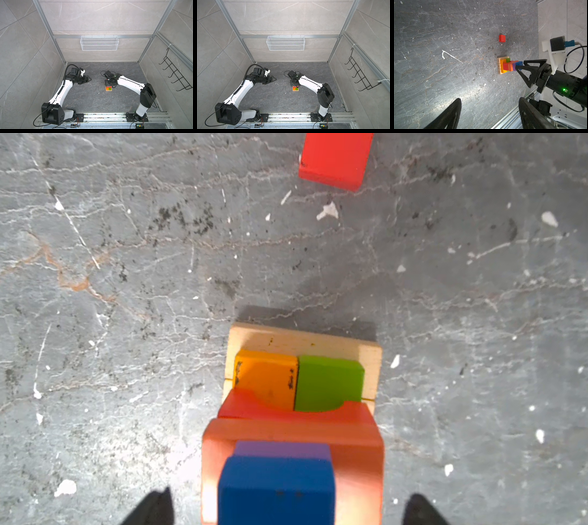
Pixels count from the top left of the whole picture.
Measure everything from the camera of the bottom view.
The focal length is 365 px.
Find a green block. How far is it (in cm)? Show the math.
Pixel: (330, 380)
Opposite edges: (296, 383), (362, 387)
Apparent size = √((362 − 296)² + (387 − 383)²) = 66 px
Physical size ≈ 2.9 cm
Depth = focal length × physical size ÷ apparent size = 365 × 2.9 ÷ 66 = 16.0 cm
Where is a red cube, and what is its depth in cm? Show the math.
Pixel: (337, 145)
Opposite edges: (305, 139), (369, 154)
Apparent size = √((369 − 305)² + (154 − 139)²) = 66 px
Physical size ≈ 3.0 cm
Depth = focal length × physical size ÷ apparent size = 365 × 3.0 ÷ 66 = 16.6 cm
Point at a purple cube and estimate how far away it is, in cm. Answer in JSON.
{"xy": [281, 449], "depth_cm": 11.0}
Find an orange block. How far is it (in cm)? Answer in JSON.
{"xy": [267, 378], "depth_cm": 16.3}
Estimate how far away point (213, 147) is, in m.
0.184
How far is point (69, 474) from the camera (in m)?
0.198
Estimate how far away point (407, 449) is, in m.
0.193
